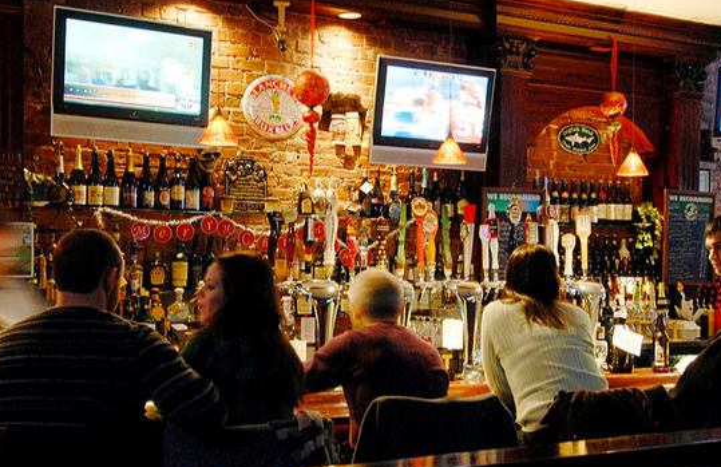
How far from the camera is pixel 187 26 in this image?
16.0 ft

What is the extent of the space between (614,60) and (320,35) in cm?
213

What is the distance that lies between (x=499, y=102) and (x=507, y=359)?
351 centimetres

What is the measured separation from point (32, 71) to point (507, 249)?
3.52 m

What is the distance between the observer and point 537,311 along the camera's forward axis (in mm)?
3027

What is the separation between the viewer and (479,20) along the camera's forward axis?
20.2ft

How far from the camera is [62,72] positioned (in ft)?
15.1

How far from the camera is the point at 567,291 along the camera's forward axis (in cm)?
576

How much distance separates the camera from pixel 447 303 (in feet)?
17.6

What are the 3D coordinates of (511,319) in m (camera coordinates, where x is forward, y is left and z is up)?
(3.03, -0.57, -0.32)

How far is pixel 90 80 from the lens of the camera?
469 centimetres

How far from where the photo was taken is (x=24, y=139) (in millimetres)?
4966

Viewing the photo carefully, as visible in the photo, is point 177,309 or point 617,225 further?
point 617,225

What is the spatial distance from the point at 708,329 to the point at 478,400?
484 centimetres

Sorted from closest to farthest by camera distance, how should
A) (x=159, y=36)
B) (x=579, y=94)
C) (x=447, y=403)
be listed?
(x=447, y=403) → (x=159, y=36) → (x=579, y=94)

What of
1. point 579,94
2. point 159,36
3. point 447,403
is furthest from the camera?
point 579,94

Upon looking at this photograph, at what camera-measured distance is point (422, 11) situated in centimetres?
593

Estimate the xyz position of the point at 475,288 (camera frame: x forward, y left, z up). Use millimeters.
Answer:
(5087, -723, -345)

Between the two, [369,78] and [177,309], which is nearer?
[177,309]

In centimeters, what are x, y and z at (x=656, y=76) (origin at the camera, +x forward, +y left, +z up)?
(721, -261, 138)

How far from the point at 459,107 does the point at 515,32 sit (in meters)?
0.93

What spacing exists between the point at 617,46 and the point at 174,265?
4041mm

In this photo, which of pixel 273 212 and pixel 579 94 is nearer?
pixel 273 212
